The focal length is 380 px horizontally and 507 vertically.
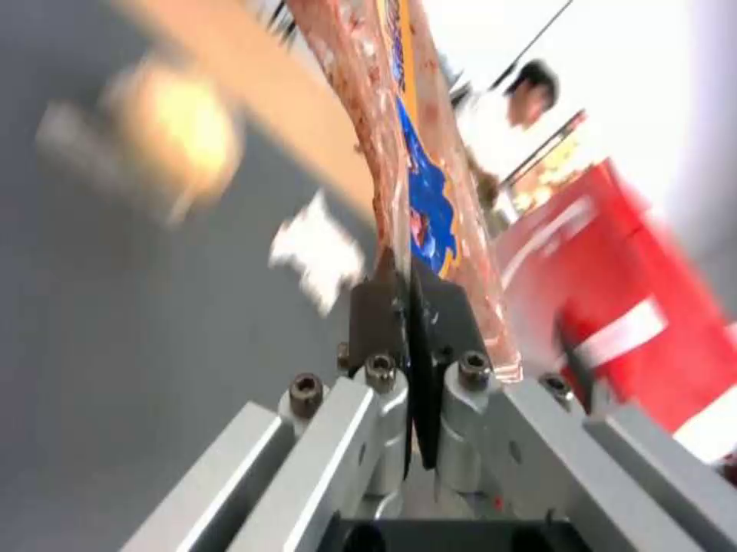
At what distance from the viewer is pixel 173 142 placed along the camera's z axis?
0.844ft

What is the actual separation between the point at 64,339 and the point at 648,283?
0.430 meters

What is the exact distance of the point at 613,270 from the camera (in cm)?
34.5

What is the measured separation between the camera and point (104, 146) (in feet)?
0.906

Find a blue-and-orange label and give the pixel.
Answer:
[424, 207]

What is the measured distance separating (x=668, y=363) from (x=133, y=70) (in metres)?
0.519

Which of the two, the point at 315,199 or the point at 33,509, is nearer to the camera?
the point at 33,509

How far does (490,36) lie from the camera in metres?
3.035

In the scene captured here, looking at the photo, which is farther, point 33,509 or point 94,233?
point 94,233

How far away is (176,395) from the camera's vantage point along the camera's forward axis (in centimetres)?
23.5

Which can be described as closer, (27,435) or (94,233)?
(27,435)

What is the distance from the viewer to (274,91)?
0.561 metres

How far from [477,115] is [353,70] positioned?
2.255 meters

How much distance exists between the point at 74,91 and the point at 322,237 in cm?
26.2

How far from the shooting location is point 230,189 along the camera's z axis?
1.210ft

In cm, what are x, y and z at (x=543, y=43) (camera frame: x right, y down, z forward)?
(143.0, -141.3, 300.7)

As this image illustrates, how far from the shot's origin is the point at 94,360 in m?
0.208

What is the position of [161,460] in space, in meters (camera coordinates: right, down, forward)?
(-0.117, 0.079, 0.212)
